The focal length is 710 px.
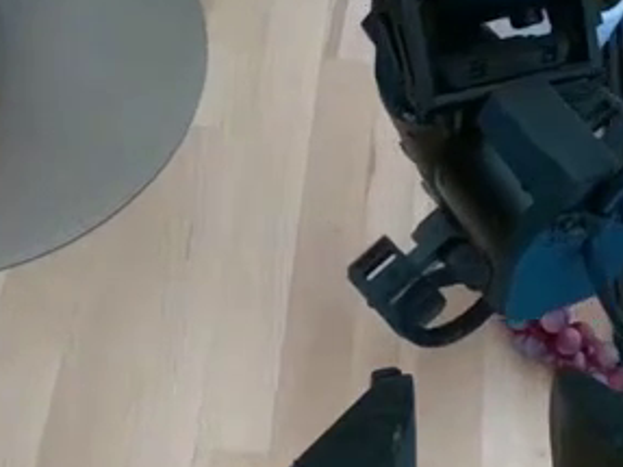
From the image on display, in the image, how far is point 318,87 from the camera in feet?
1.878

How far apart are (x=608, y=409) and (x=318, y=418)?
0.377 meters

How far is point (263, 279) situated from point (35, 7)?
28.7 cm

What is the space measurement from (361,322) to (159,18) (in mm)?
298

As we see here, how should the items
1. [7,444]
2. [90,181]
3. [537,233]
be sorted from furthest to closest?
[90,181] → [7,444] → [537,233]

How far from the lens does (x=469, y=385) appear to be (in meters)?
0.464

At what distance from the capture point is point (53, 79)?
1.836 ft

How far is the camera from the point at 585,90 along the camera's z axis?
0.291 meters

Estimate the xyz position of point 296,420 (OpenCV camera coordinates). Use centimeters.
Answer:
(-0.9, 12.0, 44.8)

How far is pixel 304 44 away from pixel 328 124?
0.080 metres

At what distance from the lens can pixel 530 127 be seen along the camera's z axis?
0.274 metres

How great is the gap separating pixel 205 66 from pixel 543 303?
363mm

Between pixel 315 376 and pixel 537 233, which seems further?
pixel 315 376

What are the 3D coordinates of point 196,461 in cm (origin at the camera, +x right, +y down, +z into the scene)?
(-7.0, 14.1, 43.4)

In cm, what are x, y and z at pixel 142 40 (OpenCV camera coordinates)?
(-12.9, -14.9, 58.2)

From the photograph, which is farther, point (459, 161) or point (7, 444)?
point (7, 444)

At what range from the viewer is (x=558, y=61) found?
0.290m

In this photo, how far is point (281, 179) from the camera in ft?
1.744

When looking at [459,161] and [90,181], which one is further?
[90,181]

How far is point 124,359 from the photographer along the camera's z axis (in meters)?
0.463

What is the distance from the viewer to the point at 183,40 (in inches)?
23.00

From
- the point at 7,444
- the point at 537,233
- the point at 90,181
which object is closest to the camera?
the point at 537,233

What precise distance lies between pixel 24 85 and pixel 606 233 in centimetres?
44.1
